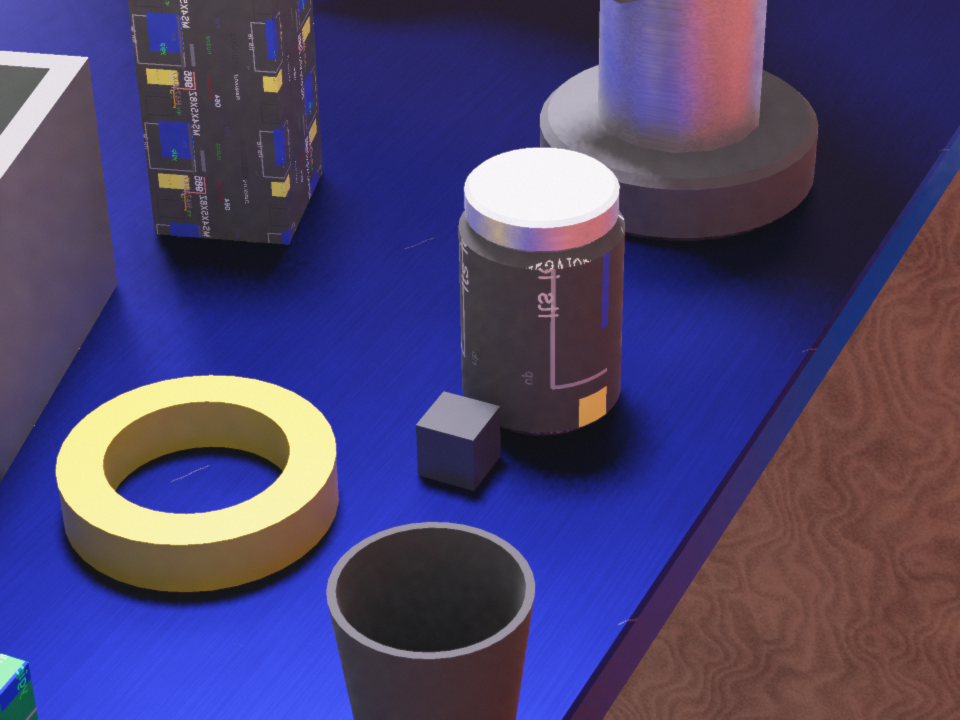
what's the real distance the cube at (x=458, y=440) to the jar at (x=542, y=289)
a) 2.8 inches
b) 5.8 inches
a
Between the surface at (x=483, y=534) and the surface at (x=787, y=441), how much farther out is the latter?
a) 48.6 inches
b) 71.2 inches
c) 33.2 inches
c
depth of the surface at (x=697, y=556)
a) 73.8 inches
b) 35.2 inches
b
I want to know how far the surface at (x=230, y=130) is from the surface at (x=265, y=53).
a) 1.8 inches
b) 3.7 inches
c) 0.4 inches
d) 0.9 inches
a
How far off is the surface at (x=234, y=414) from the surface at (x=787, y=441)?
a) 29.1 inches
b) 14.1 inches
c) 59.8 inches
a
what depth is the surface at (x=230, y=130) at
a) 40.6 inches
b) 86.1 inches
a
